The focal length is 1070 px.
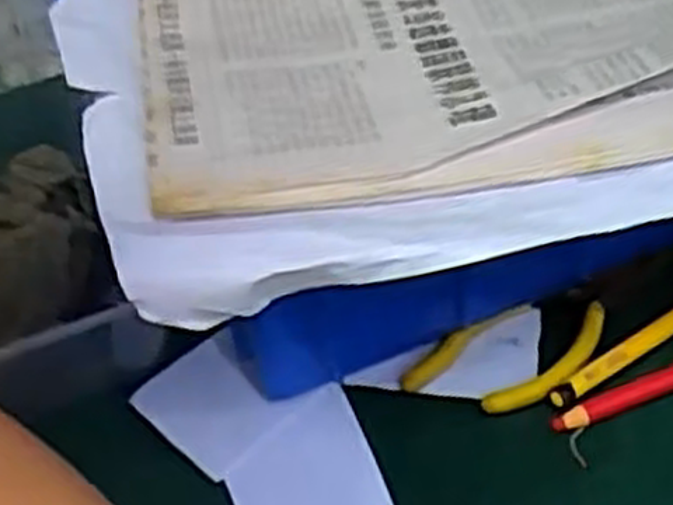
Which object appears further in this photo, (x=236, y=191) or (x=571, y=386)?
(x=571, y=386)

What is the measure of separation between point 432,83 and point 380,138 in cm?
3.7

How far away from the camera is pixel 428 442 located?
0.396 metres

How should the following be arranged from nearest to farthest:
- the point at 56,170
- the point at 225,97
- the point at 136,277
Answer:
the point at 136,277 → the point at 225,97 → the point at 56,170

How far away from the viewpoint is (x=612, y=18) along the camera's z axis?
394mm

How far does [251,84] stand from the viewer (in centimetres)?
37.9

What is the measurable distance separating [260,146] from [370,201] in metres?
0.042

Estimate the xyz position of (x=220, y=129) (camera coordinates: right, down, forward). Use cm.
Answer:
(-3.7, -3.9, 35.9)

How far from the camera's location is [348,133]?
1.169 ft

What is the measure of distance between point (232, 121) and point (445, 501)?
0.496ft

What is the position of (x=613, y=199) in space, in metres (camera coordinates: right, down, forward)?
(0.085, -0.016, 0.326)

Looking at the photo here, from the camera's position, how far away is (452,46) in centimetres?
39.0

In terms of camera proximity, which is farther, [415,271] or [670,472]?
[670,472]

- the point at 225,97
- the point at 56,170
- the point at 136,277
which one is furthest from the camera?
the point at 56,170

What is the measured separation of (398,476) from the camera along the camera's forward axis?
1.264 ft

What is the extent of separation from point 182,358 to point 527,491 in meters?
0.146

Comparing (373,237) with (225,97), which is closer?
(373,237)

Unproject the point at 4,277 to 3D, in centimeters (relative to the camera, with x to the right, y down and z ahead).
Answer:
(-11.7, 1.0, 39.9)

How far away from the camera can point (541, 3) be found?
1.323 ft

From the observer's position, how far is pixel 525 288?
1.376 feet

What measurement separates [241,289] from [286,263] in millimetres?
15

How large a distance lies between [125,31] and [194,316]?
146mm

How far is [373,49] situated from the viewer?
39.7 centimetres
